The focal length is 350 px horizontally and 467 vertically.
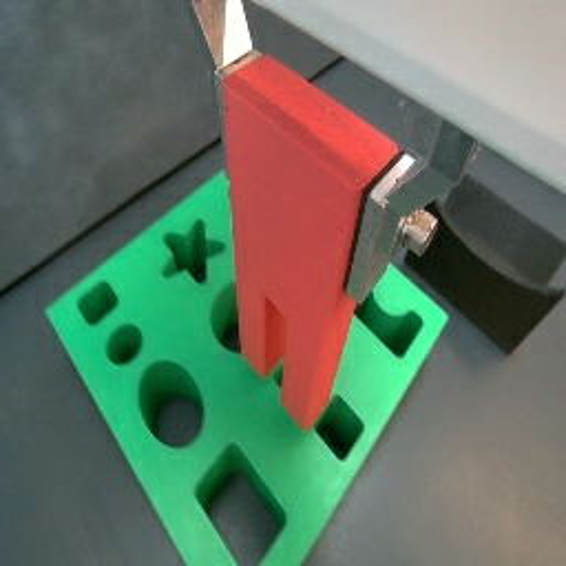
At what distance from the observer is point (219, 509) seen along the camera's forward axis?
0.850ft

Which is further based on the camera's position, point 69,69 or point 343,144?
point 69,69

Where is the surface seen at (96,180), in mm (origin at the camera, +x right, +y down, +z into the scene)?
(-194, -85, 371)

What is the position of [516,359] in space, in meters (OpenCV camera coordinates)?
(0.228, 0.053, 0.325)

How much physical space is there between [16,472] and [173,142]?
29.1 cm

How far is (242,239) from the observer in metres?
0.173

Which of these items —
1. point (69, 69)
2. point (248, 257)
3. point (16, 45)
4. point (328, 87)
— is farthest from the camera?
point (328, 87)

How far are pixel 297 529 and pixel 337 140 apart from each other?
178 mm

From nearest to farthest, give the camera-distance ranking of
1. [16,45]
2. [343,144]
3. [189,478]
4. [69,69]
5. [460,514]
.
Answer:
[343,144] → [189,478] → [460,514] → [16,45] → [69,69]

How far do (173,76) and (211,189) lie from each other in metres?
0.140

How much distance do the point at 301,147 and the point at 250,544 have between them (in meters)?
0.222

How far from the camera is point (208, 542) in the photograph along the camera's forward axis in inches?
8.08

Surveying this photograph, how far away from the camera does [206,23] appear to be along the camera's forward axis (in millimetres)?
126

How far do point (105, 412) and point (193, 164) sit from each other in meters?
0.263

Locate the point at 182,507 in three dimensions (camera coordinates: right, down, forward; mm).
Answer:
(-58, 104, 214)

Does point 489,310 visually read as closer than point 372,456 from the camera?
No

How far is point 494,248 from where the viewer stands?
0.375 meters

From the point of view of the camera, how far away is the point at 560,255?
350 mm

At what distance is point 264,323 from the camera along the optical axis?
0.201 meters

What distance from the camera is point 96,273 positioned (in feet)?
0.962

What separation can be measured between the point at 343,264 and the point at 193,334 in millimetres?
171

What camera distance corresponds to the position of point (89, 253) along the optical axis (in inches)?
14.38

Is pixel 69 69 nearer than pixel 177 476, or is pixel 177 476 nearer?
pixel 177 476
